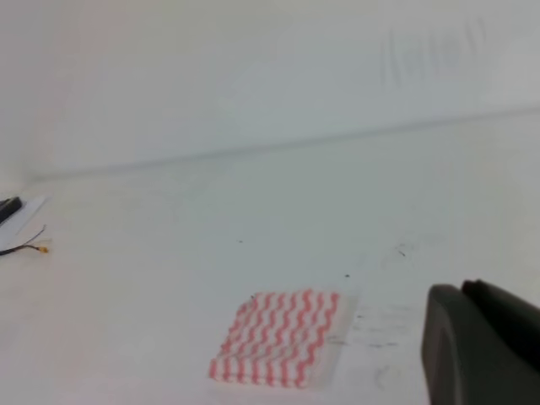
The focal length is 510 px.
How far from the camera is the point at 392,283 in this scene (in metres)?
0.44

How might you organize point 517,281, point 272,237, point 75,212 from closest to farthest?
point 517,281 < point 272,237 < point 75,212

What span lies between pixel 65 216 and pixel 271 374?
0.50 meters

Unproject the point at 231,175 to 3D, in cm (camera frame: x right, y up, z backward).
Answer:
(-4.0, 6.0, -71.8)

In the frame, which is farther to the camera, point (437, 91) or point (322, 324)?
point (437, 91)

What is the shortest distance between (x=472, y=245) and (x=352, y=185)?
0.577ft

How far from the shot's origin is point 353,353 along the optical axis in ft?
1.28

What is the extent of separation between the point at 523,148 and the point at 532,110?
87 millimetres

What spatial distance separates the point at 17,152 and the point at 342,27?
0.61 meters

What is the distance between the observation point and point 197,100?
74.5cm

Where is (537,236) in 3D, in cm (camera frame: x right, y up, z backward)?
(23.7, -1.6, -44.2)

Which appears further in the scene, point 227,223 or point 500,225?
point 227,223

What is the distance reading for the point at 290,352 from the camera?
40.6 centimetres

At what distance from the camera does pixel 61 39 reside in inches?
29.11

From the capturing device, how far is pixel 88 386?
0.46 meters

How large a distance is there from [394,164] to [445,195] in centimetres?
9.5

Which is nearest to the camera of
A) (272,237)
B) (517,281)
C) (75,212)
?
(517,281)

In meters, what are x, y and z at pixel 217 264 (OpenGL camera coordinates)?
(-0.046, -0.050, -0.551)

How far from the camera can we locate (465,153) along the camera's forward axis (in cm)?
58.0

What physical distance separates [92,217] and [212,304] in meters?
0.33

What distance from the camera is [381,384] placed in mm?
362

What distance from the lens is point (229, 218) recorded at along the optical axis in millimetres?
624

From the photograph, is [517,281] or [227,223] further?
[227,223]
